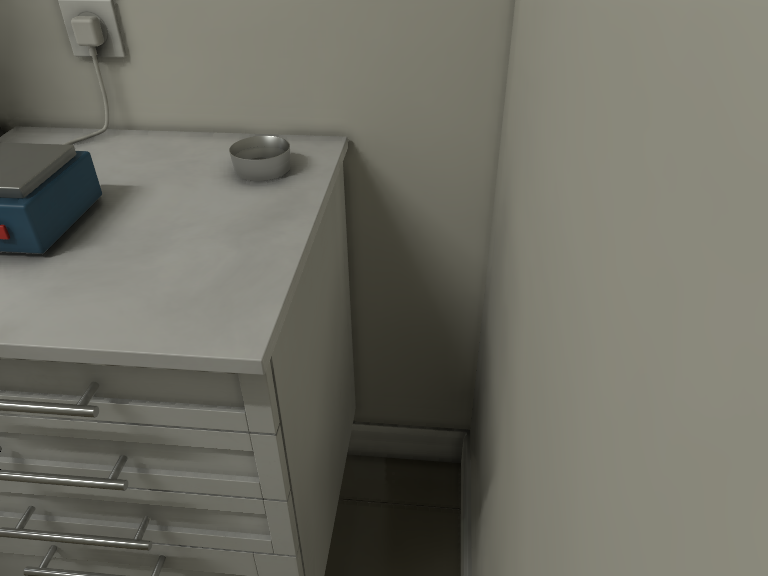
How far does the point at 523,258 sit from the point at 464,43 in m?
0.426

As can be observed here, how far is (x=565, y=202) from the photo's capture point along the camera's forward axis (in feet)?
1.432

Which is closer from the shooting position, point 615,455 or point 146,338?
point 615,455

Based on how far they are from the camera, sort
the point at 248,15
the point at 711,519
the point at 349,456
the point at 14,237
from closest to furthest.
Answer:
the point at 711,519, the point at 14,237, the point at 248,15, the point at 349,456

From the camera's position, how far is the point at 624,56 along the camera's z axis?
30.7cm

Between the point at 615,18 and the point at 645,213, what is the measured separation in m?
0.128

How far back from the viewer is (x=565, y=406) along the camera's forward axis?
1.316ft

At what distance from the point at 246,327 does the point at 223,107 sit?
526 mm

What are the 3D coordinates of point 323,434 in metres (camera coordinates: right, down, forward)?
(-0.096, 0.232, 0.990)

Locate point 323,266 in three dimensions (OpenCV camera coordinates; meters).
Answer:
(-0.089, -0.031, 0.916)

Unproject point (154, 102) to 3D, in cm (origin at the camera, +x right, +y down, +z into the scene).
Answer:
(-37.3, -30.2, 101.8)

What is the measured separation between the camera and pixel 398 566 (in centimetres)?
124.2

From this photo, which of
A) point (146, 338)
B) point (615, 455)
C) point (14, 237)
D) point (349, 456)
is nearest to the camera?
point (615, 455)

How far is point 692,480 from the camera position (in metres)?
0.201

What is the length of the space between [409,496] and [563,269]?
1.055m

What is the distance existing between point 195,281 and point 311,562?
0.503m

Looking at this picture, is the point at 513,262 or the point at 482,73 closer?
the point at 513,262

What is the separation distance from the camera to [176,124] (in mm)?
1037

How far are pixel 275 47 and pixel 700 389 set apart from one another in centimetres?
88.6

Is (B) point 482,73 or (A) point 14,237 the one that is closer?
(A) point 14,237

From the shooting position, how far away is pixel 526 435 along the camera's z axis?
560 mm

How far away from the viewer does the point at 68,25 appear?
950 mm

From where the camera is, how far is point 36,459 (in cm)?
78.4
